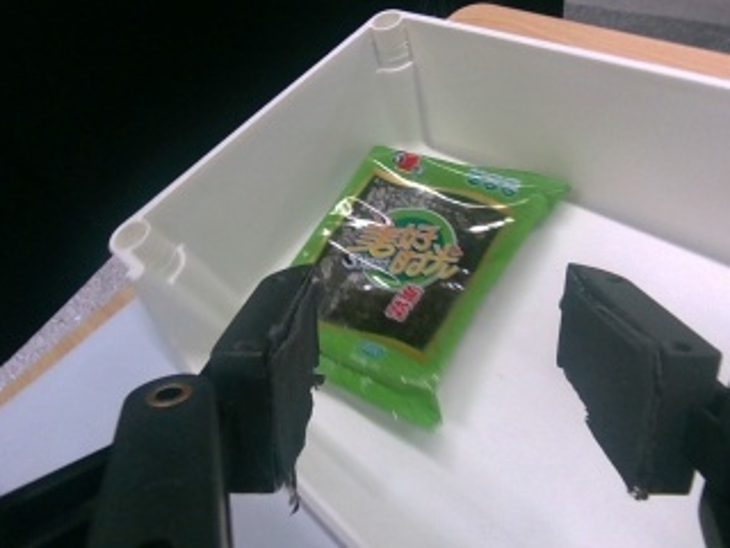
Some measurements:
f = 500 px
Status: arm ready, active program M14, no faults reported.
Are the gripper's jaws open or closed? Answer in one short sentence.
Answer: The gripper's jaws are open.
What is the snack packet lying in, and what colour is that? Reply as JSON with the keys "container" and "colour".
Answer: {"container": "open bin", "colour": "white"}
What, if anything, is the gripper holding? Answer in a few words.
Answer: Nothing at all.
The spot seen at (418,268) vs the surface at (623,348): is the first one farther from the camera?
Answer: Yes.
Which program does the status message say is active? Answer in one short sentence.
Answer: The active program is M14.
Compute the depth of the surface at (192,218) in camera coordinates. [centimeters] Roughly is fine. Just the number.
Answer: 24
